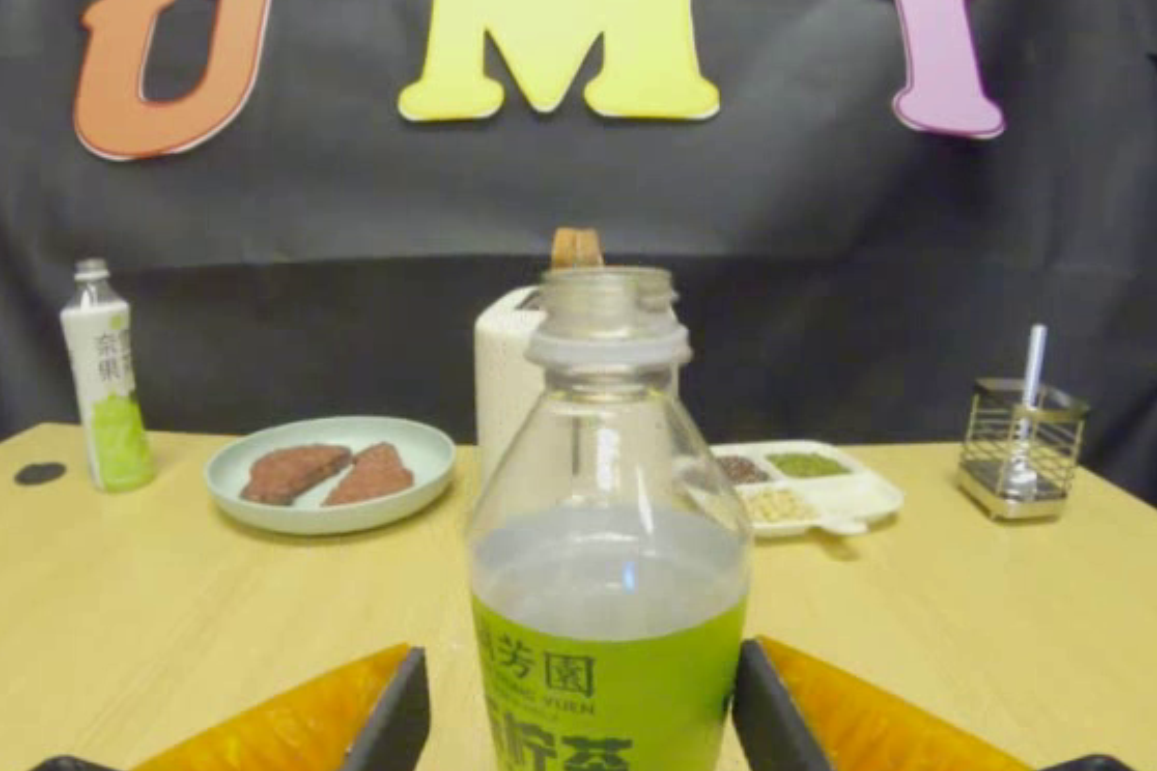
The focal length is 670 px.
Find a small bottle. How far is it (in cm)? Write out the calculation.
Position in the image: (604, 537)
Opposite edges: (471, 584), (747, 584)
Size in the image = 747 − 471 = 276 px
Physical size ≈ 5.6 cm
Depth = focal length × physical size ÷ size in the image = 670 × 5.6 ÷ 276 = 13.6 cm
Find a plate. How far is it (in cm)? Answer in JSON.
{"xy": [355, 434], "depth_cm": 59.6}
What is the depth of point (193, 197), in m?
0.624
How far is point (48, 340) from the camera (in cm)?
63.5
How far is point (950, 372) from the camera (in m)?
0.708
